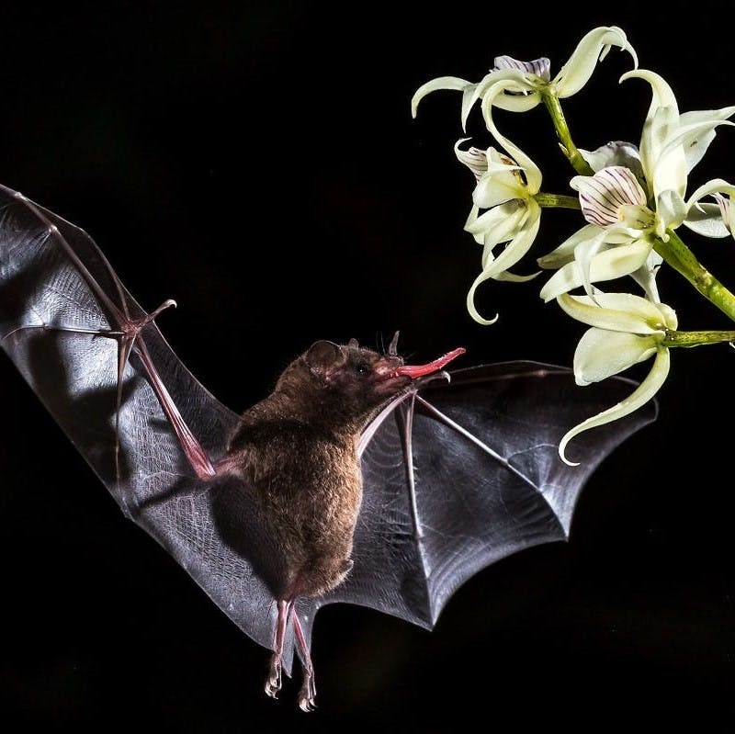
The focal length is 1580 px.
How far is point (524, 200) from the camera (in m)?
0.36
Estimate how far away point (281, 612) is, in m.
0.42
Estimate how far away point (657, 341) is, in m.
0.35
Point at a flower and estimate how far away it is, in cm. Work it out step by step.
Pixel: (530, 75)
Opposite edges: (412, 110), (631, 48)
Apparent size = sqrt((631 - 412)**2 + (110 - 48)**2) = 228 px
Actual size ~ 5.2 cm
Distance from the camera = focal length * actual size / apparent size = 1580 * 5.2 / 228 = 36.0 cm
